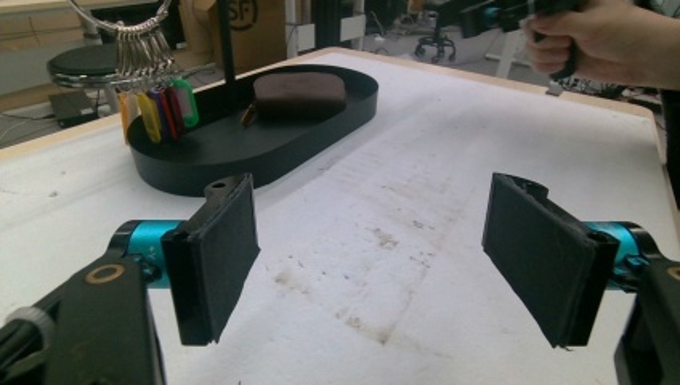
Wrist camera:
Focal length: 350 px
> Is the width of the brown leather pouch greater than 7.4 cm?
Yes.
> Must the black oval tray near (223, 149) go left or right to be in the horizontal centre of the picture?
Right.
